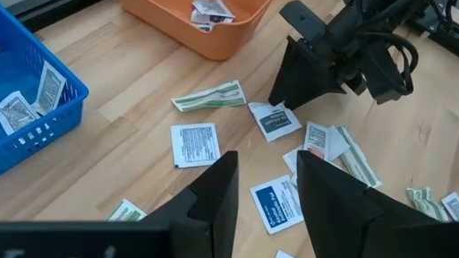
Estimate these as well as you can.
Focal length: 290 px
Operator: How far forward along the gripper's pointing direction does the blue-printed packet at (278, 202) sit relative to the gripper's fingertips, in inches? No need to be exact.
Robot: About 6 in, forward only.
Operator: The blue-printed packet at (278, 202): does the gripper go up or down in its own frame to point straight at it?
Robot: You'd move down.
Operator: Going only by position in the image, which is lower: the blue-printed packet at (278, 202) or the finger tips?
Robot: In the image, the blue-printed packet at (278, 202) appears lower than the finger tips.
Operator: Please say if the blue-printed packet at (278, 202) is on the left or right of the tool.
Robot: Right.
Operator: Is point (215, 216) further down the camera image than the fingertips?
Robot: Yes.
